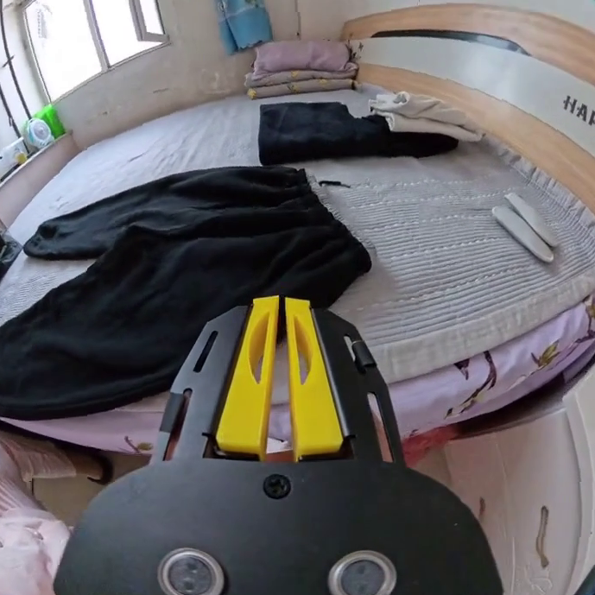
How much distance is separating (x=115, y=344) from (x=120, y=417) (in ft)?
0.360

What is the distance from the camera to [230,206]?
475 mm

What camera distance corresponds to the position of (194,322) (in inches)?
12.50

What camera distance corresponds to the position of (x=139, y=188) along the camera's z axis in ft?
1.942

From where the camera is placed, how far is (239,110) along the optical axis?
1206mm

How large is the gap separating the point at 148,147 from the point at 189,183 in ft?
2.961

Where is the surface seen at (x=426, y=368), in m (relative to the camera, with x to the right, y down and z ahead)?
(0.158, 0.085, 0.266)

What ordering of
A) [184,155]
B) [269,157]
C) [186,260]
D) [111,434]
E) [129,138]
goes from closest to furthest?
[111,434]
[186,260]
[269,157]
[184,155]
[129,138]

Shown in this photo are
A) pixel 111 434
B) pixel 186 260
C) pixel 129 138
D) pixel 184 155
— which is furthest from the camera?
pixel 129 138

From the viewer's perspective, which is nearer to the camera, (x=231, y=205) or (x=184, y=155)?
(x=231, y=205)

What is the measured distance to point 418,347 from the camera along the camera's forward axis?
0.278 meters

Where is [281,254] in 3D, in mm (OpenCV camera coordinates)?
(-24, -63, 350)

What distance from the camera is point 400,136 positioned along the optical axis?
57.0cm

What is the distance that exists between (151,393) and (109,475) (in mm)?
852

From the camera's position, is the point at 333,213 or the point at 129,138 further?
the point at 129,138

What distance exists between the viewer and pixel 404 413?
25.1 centimetres

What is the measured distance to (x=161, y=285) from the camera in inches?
14.01

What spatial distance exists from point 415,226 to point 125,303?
1.730 feet

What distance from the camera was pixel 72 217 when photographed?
0.609 meters

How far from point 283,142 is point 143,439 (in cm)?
71.0

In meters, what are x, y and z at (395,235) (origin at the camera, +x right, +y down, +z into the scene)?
(0.170, -0.107, 0.395)

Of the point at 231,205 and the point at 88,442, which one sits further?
the point at 231,205

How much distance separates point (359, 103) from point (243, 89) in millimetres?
1313
